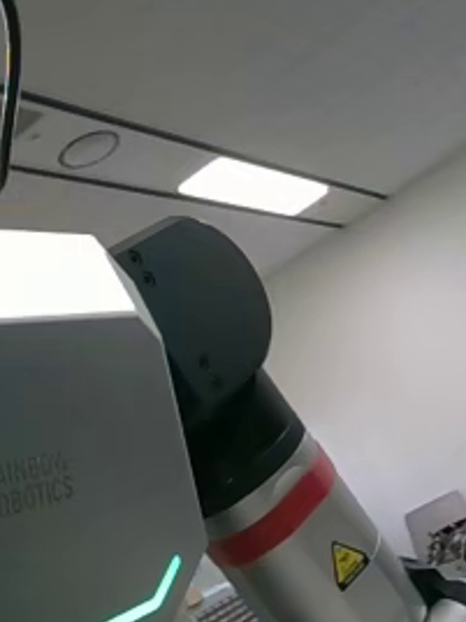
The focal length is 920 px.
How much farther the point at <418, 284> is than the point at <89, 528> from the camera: 5.40 m.
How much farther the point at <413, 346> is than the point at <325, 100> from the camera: 1.29 m.
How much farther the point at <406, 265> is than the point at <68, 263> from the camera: 5.42 m.
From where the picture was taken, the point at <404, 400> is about 5.68 m away.
